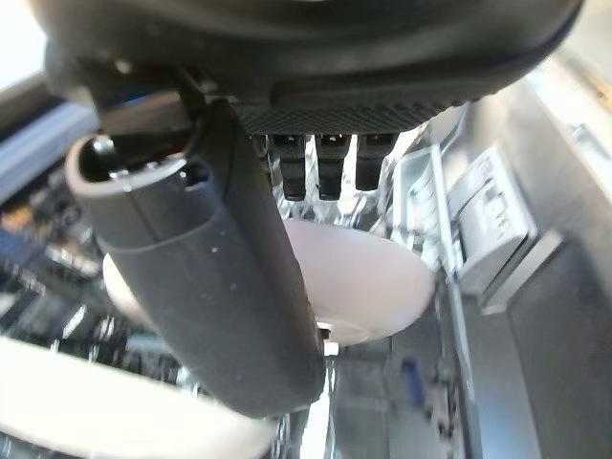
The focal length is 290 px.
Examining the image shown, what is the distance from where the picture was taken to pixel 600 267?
20.6 centimetres

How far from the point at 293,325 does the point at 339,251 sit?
0.055m

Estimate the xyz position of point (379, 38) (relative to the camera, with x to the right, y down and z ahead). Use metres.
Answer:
(0.011, -0.029, 0.042)

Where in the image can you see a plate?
[369, 288]

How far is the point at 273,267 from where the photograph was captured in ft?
0.221

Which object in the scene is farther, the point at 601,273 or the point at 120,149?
the point at 601,273

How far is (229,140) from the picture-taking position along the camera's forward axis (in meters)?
0.053

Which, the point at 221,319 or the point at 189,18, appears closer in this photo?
the point at 189,18

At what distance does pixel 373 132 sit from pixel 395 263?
0.077 m

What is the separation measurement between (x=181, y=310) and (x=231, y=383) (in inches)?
1.24

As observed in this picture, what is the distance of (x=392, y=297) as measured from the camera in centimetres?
14.0

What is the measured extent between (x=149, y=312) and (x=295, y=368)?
0.043m

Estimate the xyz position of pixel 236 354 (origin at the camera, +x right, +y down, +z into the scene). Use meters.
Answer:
(-0.017, 0.029, 0.073)

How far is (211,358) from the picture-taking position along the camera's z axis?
0.241ft

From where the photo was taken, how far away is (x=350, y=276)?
127 millimetres

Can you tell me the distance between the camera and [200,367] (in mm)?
76

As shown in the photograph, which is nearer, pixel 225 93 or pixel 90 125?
pixel 225 93

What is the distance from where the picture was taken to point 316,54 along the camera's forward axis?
45mm
